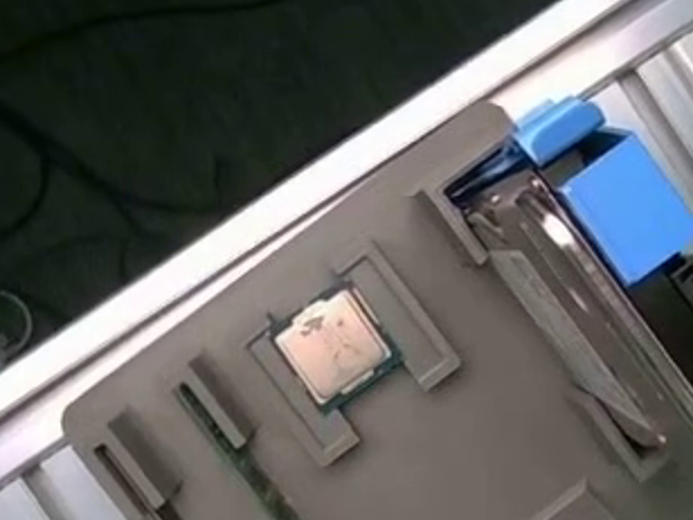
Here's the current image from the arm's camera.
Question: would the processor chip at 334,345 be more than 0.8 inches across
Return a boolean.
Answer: true

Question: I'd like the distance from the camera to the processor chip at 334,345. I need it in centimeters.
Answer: Looks like 32.6 centimeters.

